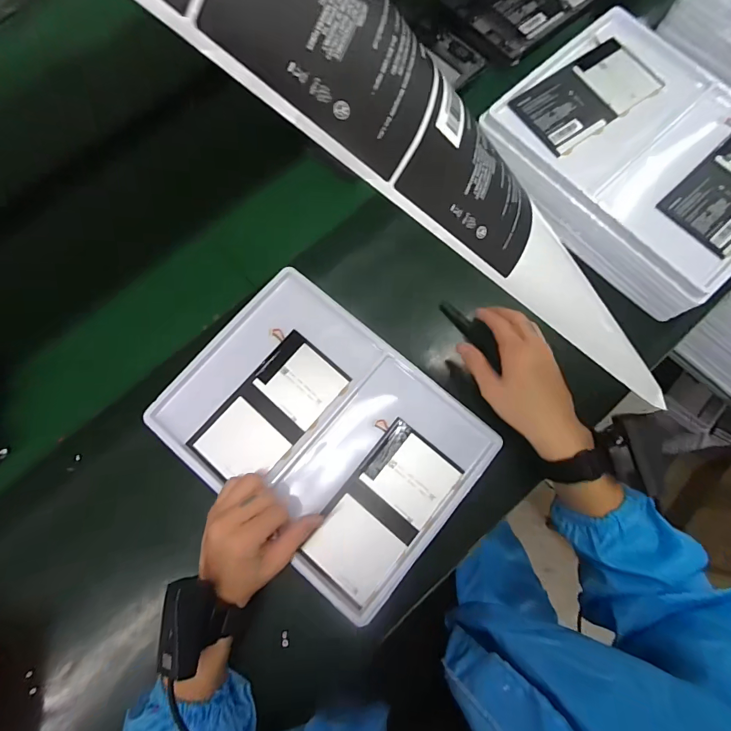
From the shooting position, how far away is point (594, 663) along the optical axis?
0.275 meters

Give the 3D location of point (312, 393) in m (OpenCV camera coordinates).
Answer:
(-0.060, 0.031, 0.437)

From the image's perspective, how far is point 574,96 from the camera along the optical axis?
464 mm

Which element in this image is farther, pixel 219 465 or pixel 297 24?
pixel 219 465

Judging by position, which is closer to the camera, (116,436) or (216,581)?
(216,581)

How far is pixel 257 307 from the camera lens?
0.448 metres

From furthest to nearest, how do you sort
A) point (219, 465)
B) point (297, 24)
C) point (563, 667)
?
point (219, 465) > point (563, 667) > point (297, 24)

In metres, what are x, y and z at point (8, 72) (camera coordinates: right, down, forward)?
(-0.526, -0.432, 0.570)

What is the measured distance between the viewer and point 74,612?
43.6 centimetres

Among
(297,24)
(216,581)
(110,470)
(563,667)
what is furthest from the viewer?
(110,470)

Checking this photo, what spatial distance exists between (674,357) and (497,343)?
0.529 m

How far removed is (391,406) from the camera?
43.3 centimetres

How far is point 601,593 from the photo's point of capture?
0.357 m

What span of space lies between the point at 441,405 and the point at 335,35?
1.154 ft

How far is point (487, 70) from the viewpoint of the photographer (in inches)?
20.87

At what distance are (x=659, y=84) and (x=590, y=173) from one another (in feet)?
0.521

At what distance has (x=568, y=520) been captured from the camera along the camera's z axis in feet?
1.257

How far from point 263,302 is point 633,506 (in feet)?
1.415

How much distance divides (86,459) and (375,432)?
0.334 metres

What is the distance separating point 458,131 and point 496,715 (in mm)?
343

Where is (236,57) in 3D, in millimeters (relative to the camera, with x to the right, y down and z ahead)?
(-42, -99, 125)

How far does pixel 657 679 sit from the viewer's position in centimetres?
25.1

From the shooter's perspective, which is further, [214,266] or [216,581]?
[214,266]
